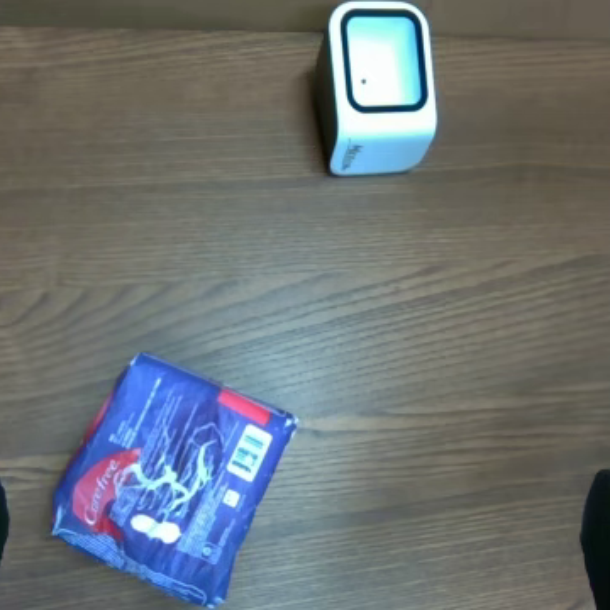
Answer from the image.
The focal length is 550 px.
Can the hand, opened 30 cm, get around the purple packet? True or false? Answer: True.
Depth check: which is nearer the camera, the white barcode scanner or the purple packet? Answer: The purple packet.
